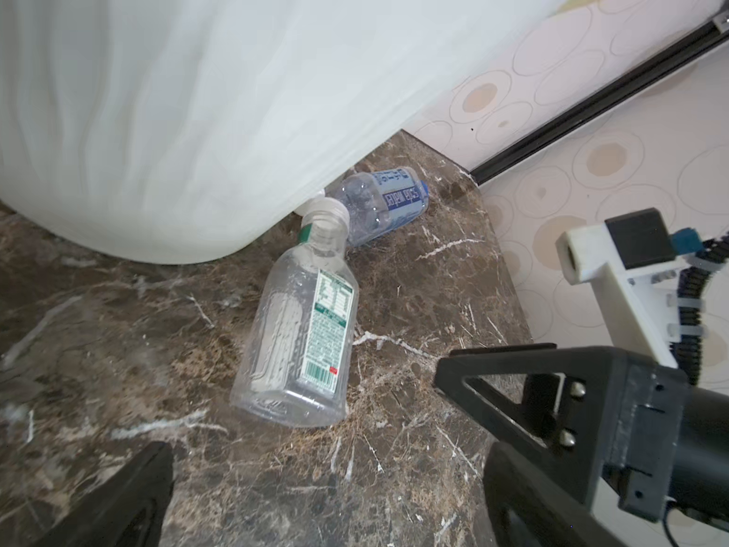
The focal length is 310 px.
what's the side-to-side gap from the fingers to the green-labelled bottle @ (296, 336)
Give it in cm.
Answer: 1.6 cm to the left
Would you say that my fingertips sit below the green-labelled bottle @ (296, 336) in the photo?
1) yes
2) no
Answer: 1
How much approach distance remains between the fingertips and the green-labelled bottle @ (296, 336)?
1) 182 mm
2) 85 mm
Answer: 2
